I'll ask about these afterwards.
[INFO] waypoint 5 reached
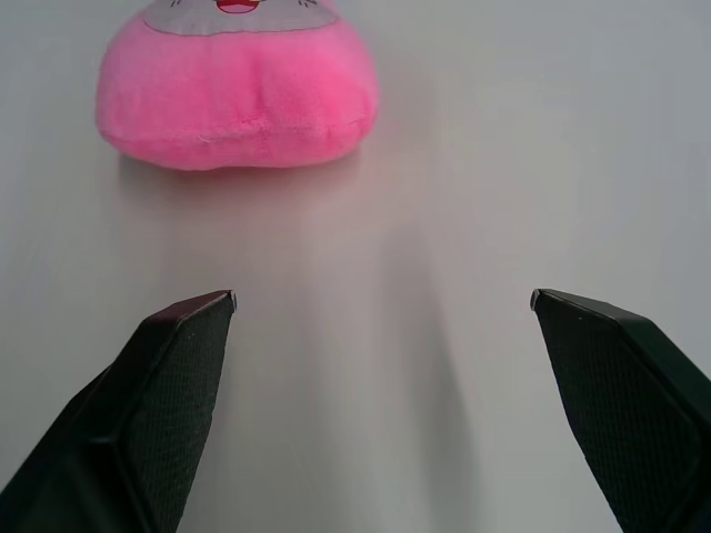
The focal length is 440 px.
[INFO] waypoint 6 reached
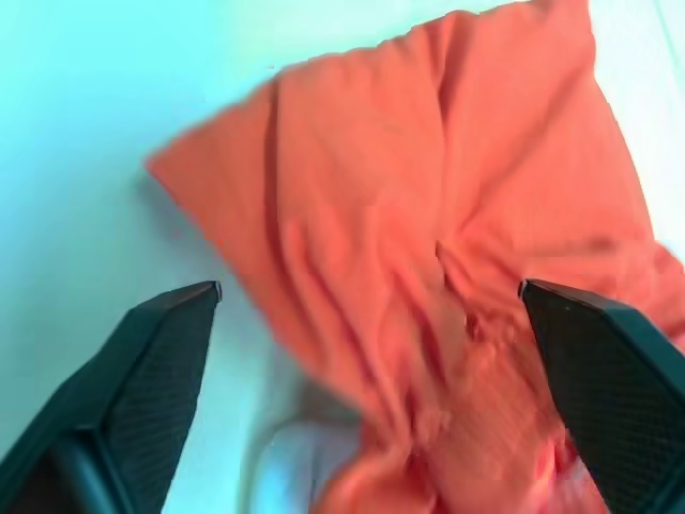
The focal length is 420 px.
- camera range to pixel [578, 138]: 17 cm.
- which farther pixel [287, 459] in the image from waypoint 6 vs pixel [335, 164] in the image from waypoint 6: Pixel [287, 459] in the image from waypoint 6.
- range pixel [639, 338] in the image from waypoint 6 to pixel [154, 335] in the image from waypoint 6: 8 cm.
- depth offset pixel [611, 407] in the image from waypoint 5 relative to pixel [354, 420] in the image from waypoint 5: -6 cm.
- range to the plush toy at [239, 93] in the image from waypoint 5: 14 cm.
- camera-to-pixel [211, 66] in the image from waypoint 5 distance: 13 cm.
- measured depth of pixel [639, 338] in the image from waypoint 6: 7 cm.
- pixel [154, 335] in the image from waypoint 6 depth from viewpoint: 7 cm.
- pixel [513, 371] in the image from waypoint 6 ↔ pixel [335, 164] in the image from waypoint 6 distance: 7 cm.
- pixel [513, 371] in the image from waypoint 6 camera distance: 11 cm.
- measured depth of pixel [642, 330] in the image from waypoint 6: 7 cm.
